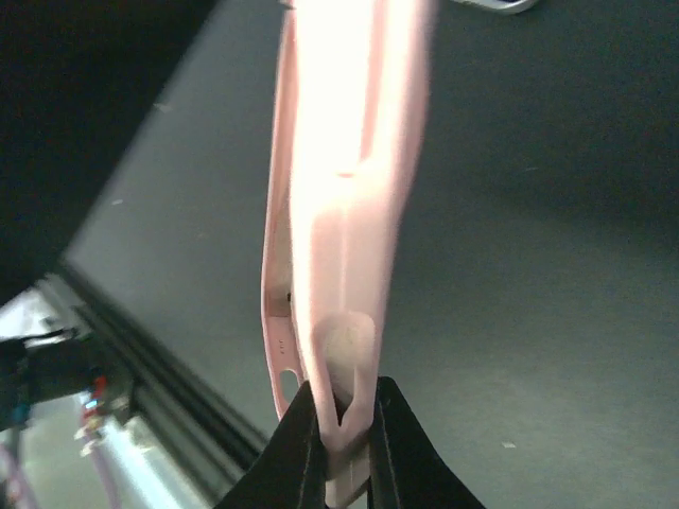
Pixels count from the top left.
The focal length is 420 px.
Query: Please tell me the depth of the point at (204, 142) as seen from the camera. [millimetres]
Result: About 338 mm.
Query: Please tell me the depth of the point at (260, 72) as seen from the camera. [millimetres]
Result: About 289 mm.
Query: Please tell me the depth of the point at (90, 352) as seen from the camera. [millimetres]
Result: About 473 mm.
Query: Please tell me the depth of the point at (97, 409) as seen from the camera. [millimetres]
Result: About 467 mm.
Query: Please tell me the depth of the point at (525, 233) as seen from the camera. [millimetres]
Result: About 178 mm.
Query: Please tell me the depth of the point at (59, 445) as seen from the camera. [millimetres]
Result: About 615 mm.
